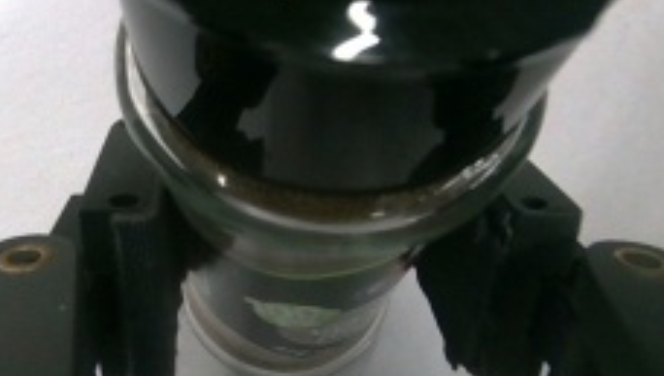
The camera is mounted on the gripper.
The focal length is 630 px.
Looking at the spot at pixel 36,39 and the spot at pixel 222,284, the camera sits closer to the spot at pixel 222,284.
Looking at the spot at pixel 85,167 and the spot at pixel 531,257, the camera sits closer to the spot at pixel 531,257.
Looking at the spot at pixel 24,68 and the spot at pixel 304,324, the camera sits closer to the spot at pixel 304,324.
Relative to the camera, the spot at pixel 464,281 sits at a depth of 7 centimeters.
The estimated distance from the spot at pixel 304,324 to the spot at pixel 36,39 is 12 centimeters.
